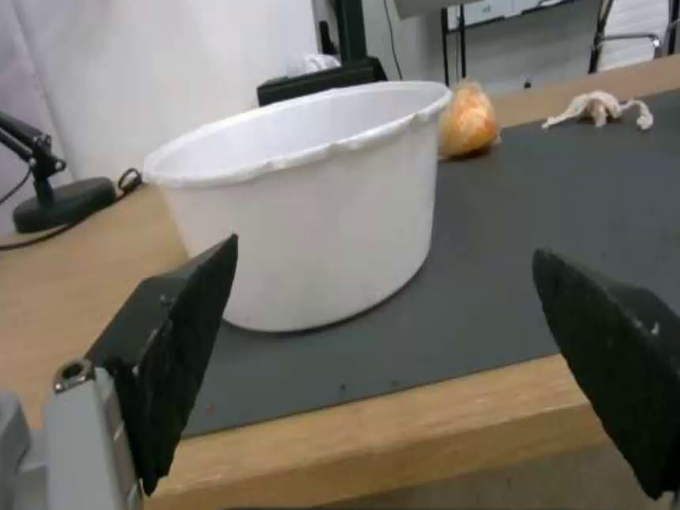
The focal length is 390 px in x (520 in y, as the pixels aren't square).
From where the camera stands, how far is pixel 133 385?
7.6 cm

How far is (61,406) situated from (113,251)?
0.455 metres

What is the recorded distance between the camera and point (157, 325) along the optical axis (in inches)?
3.34

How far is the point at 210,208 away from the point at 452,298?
0.517ft

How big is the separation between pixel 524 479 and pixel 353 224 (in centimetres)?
13.5

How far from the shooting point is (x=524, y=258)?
10.69 inches

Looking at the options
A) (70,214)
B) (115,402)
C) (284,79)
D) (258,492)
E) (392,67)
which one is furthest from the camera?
(392,67)

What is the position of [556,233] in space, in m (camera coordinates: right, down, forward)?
(0.167, -0.012, 0.290)

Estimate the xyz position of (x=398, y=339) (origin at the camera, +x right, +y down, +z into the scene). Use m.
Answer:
(0.036, 0.038, 0.232)

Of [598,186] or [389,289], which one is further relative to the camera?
[598,186]

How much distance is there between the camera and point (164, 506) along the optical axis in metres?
0.193

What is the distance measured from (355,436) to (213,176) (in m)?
0.124

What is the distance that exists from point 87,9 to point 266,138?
0.567 metres

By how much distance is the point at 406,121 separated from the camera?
21.5 centimetres

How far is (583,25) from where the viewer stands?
9.307ft

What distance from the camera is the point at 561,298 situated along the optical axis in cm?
10.6

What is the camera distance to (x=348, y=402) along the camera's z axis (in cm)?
20.4

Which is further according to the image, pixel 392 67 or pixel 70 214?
pixel 392 67

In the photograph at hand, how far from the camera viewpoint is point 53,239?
547 millimetres

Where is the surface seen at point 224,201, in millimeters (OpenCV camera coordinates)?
(-63, -22, 214)

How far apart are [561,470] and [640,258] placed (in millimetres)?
132

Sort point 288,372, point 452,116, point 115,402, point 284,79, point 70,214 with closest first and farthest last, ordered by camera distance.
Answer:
point 115,402 < point 288,372 < point 452,116 < point 70,214 < point 284,79

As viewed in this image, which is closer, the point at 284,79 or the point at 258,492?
the point at 258,492
